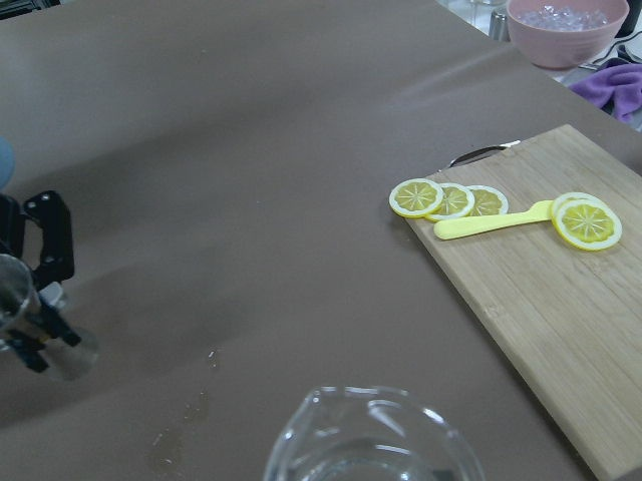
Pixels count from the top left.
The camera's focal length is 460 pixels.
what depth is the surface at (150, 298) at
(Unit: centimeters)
49.2 cm
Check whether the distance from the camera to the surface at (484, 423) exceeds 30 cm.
yes
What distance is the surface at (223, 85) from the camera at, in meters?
0.782 m
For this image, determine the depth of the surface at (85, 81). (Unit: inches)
34.0 in
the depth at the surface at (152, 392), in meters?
0.417 m
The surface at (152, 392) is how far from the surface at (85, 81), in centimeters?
68.4 cm
